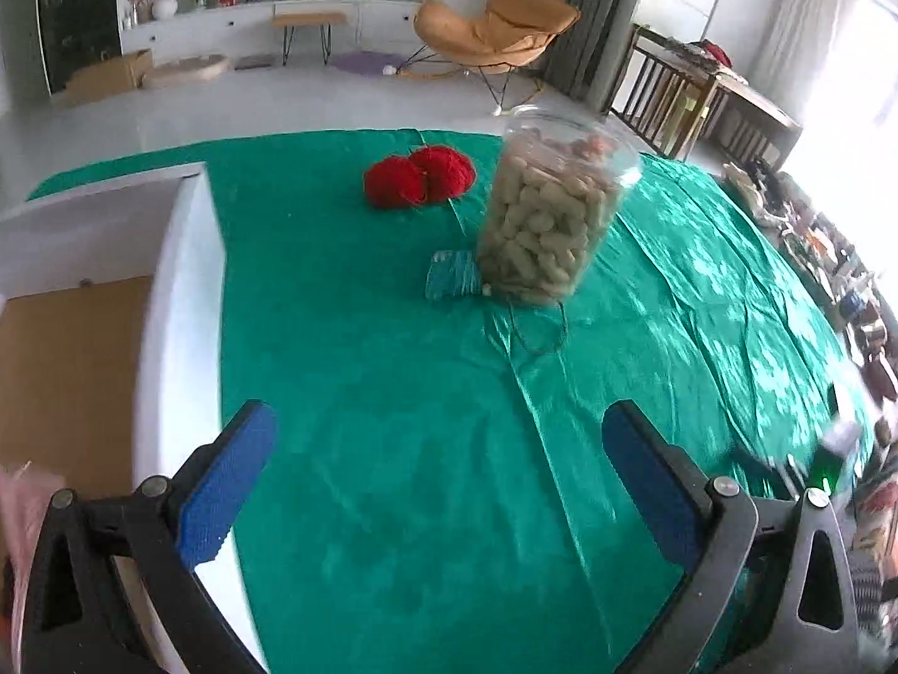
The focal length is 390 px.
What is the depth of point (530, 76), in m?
2.512
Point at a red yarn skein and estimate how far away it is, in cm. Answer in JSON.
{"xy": [451, 173], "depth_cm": 40.5}
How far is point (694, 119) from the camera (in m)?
1.654
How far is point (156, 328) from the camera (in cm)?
16.4
